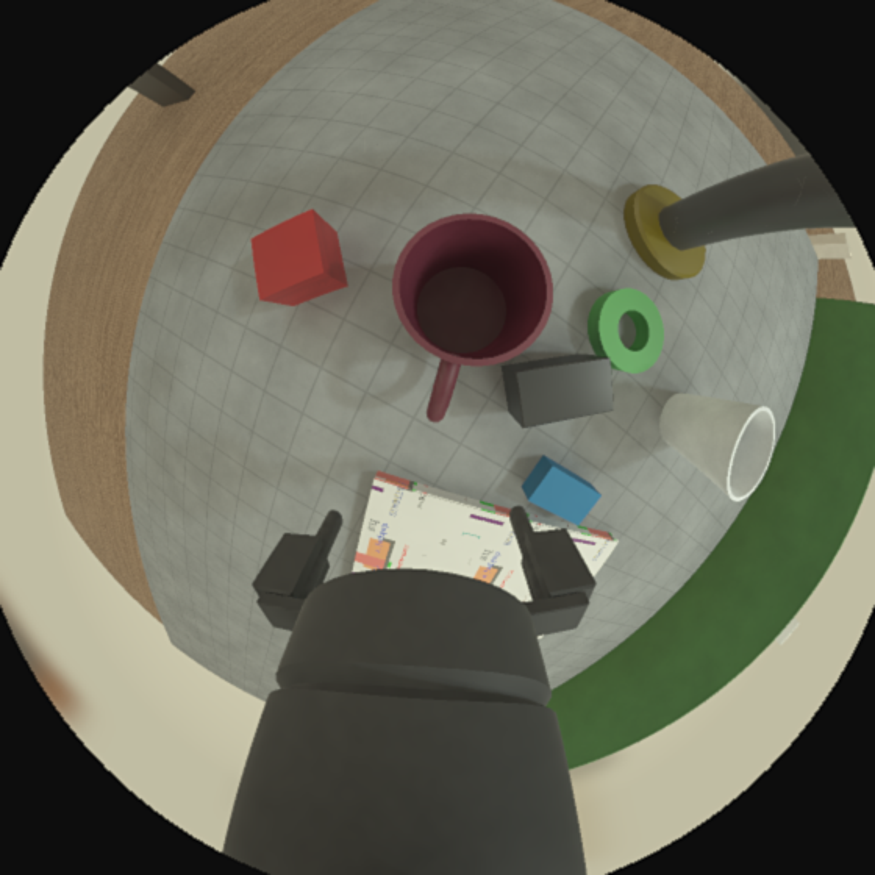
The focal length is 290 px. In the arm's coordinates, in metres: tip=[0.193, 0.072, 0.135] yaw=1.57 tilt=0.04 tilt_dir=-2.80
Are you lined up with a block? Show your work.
Block: pixel (558, 388)
Where the gripper would land: (431, 450)
Gap right in the image ~ 0.081 m
Gap up in the image ~ 0.055 m
Image right, in the arm's axes = (cos(yaw), sin(yaw)) = (cos(1.57), sin(1.57)) = (0.001, 1.000)
Image up, in the arm's axes = (-sin(yaw), cos(yaw)) = (-1.000, 0.001)
Move = gap right * image right + gap up * image up = 0.081 * (0.001, 1.000) + 0.055 * (-1.000, 0.001) = (-0.055, 0.081) m
New position = tip + move = (0.193, 0.072) + (-0.055, 0.081) = (0.138, 0.153) m
Length of the move = sqrt((-0.055)**2 + 0.081**2) = 0.098 m
Lined up (within 0.02 m)? 0.098 >= 0.02, so no
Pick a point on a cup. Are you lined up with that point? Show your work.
Cup: pixel (717, 439)
Where the gripper would land: (431, 450)
Gap right in the image ~ 0.202 m
Gap up in the image ~ 0.029 m
Image right, in the arm's axes = (cos(yaw), sin(yaw)) = (cos(1.57), sin(1.57)) = (0.001, 1.000)
Image up, in the arm's axes = (-sin(yaw), cos(yaw)) = (-1.000, 0.001)
Move = gap right * image right + gap up * image up = 0.202 * (0.001, 1.000) + 0.029 * (-1.000, 0.001) = (-0.029, 0.202) m
New position = tip + move = (0.193, 0.072) + (-0.029, 0.202) = (0.164, 0.274) m
Length of the move = sqrt((-0.029)**2 + 0.202**2) = 0.204 m
Lined up (within 0.02 m)? 0.204 >= 0.02, so no
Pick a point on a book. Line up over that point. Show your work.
Book: pixel (457, 535)
Where the gripper would land: (431, 450)
Gap right in the image ~ 0.019 m
Gap up in the image ~ -0.071 m
Image right, in the arm's axes = (cos(yaw), sin(yaw)) = (cos(1.57), sin(1.57)) = (0.001, 1.000)
Image up, in the arm's axes = (-sin(yaw), cos(yaw)) = (-1.000, 0.001)
Move = gap right * image right + gap up * image up = 0.019 * (0.001, 1.000) + (-0.071) * (-1.000, 0.001) = (0.071, 0.019) m
New position = tip + move = (0.193, 0.072) + (0.071, 0.019) = (0.264, 0.091) m
Length of the move = sqrt(0.071**2 + 0.019**2) = 0.073 m
Lined up already (within 0.02 m)? 0.073 >= 0.02, so no
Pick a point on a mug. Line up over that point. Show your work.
Mug: pixel (471, 296)
Where the gripper would land: (431, 450)
Gap right in the image ~ 0.033 m
Gap up in the image ~ 0.115 m
Image right, in the arm's axes = (cos(yaw), sin(yaw)) = (cos(1.57), sin(1.57)) = (0.001, 1.000)
Image up, in the arm's axes = (-sin(yaw), cos(yaw)) = (-1.000, 0.001)
Move = gap right * image right + gap up * image up = 0.033 * (0.001, 1.000) + 0.115 * (-1.000, 0.001) = (-0.115, 0.033) m
New position = tip + move = (0.193, 0.072) + (-0.115, 0.033) = (0.078, 0.105) m
Length of the move = sqrt((-0.115)**2 + 0.033**2) = 0.120 m
Lined up already (within 0.02 m)? 0.120 >= 0.02, so no
